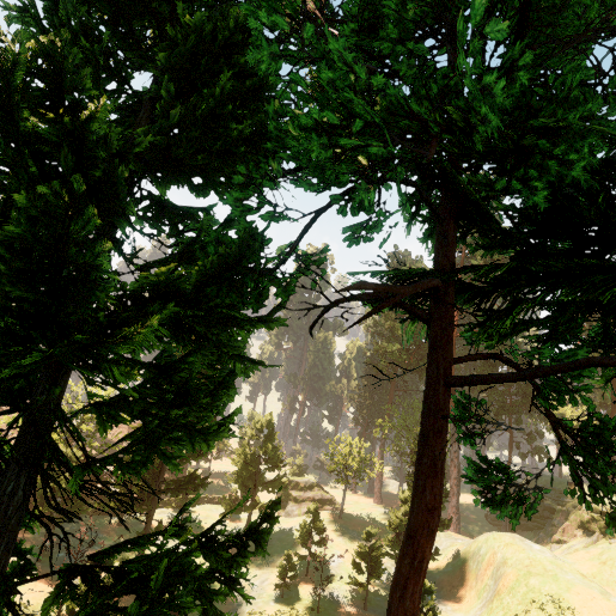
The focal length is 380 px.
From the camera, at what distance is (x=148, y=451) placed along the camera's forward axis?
20.7ft

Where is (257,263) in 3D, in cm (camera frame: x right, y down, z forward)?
(-79, -73, 623)

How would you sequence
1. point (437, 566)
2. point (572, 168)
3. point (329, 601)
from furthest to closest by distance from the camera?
point (437, 566), point (329, 601), point (572, 168)

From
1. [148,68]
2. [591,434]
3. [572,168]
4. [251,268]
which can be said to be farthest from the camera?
[148,68]

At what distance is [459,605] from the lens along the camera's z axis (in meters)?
34.1

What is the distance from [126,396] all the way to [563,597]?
117 feet

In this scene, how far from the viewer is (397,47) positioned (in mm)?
4953

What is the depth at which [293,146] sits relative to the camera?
481cm

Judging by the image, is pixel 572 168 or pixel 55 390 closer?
pixel 572 168

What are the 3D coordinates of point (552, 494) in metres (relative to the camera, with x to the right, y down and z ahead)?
(32.04, 24.35, 48.90)

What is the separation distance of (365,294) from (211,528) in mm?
5132

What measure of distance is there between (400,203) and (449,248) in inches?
104

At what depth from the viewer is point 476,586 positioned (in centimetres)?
3438

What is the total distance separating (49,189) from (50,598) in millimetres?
5708

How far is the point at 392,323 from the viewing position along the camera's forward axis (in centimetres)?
5935

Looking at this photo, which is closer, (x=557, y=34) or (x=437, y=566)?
(x=557, y=34)

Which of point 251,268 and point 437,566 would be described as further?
point 437,566

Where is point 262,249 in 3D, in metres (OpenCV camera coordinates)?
(-0.74, -0.99, 6.43)

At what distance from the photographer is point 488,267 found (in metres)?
6.91

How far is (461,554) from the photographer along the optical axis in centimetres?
3914

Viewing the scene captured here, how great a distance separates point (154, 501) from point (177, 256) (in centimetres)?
3450

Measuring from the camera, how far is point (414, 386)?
6831 centimetres

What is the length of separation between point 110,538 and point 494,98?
4824 centimetres
